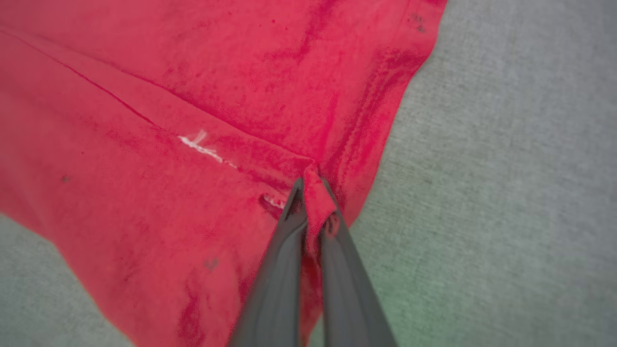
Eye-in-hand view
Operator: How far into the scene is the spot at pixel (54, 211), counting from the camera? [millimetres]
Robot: Its depth is about 103 millimeters.
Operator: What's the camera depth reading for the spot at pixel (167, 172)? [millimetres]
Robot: The spot at pixel (167, 172) sits about 103 millimeters away.
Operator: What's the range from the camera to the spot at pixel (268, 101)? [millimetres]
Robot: I'd estimate 107 millimeters.
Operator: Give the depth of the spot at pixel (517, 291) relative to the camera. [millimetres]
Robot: That's 93 millimeters.
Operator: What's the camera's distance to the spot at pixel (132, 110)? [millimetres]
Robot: I'd say 108 millimeters.
